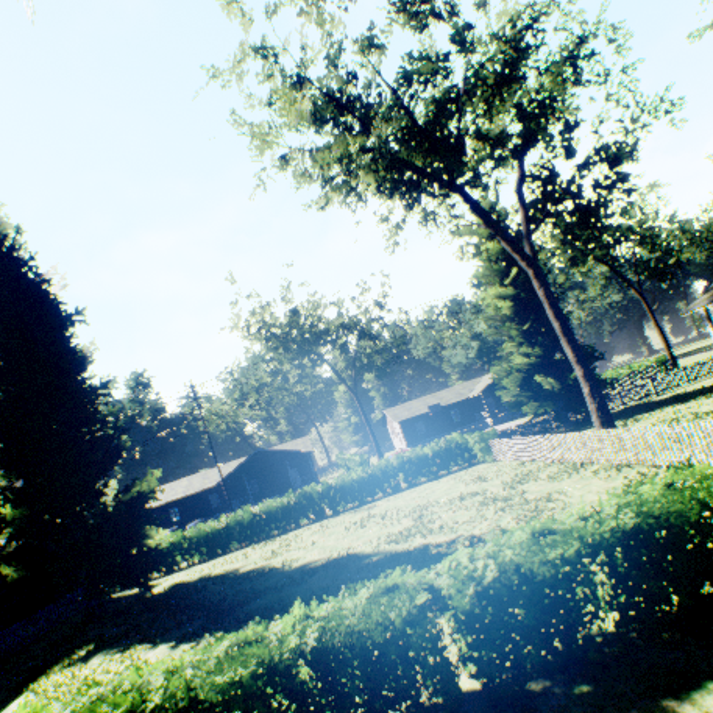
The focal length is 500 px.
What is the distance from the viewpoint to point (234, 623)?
13741 mm

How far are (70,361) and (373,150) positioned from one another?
56.9 ft

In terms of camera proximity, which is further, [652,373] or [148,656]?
[652,373]

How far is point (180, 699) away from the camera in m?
5.78

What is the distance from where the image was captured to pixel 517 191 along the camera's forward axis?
23157mm

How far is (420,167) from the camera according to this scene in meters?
23.0

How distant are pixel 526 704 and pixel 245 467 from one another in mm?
51645

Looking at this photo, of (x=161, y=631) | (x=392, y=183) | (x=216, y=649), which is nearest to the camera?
(x=216, y=649)

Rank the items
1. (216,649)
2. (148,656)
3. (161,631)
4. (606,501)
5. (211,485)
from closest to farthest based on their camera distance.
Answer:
(216,649), (606,501), (148,656), (161,631), (211,485)

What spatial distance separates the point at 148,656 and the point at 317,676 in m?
10.2

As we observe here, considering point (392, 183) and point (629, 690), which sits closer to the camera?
point (629, 690)

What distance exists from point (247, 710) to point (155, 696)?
1.17m

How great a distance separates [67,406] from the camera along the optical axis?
23211mm

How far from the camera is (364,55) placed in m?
19.7

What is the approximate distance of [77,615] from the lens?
2473 centimetres

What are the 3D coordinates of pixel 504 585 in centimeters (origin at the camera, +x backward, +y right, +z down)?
(-639, 196, 306)

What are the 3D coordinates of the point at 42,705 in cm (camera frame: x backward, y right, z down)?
(-630, -435, 485)

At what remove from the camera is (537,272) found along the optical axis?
848 inches

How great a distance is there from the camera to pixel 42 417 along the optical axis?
850 inches

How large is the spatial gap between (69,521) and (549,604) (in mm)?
22355

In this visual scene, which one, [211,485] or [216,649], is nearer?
[216,649]

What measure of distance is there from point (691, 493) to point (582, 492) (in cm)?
931

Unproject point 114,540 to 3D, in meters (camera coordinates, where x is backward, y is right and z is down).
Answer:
(-21.05, -10.74, 8.22)
